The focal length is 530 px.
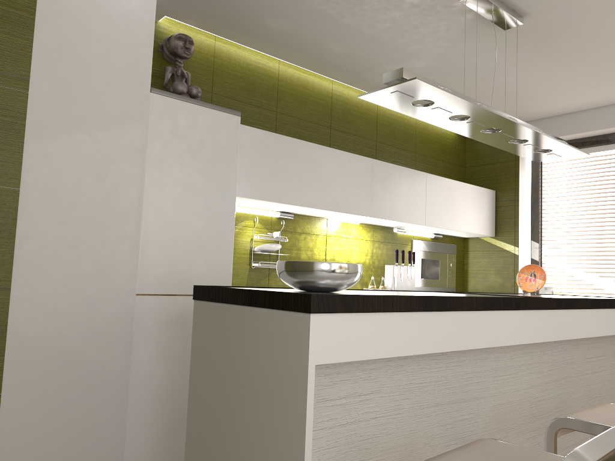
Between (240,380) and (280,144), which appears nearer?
(240,380)

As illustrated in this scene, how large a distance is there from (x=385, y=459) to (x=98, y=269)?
1.48 metres

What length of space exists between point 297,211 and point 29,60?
1895 mm

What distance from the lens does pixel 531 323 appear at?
2.29 m

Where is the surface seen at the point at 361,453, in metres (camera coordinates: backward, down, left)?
(-1.87, 0.78, -0.19)

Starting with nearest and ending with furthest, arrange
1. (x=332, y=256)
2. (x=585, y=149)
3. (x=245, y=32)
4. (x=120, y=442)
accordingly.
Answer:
(x=120, y=442) → (x=245, y=32) → (x=332, y=256) → (x=585, y=149)

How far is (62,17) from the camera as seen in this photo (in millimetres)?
2366

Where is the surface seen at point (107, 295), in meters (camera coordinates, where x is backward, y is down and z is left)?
(-2.45, 0.30, 0.92)

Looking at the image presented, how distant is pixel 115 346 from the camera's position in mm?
2462

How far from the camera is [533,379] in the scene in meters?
2.70

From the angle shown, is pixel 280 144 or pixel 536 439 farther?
pixel 280 144

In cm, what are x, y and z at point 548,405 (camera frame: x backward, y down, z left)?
(-280, 92, -127)

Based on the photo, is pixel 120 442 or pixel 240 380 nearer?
pixel 240 380

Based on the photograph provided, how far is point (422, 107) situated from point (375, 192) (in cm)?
144

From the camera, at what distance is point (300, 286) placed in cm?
185

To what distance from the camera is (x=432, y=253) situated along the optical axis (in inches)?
190

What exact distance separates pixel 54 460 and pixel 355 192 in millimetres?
2400

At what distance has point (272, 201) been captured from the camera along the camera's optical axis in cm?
326

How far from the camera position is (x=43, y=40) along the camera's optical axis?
2.31 meters

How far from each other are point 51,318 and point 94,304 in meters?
0.19

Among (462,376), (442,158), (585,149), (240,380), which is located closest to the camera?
(240,380)

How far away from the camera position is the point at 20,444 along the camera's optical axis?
219cm

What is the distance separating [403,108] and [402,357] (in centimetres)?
115
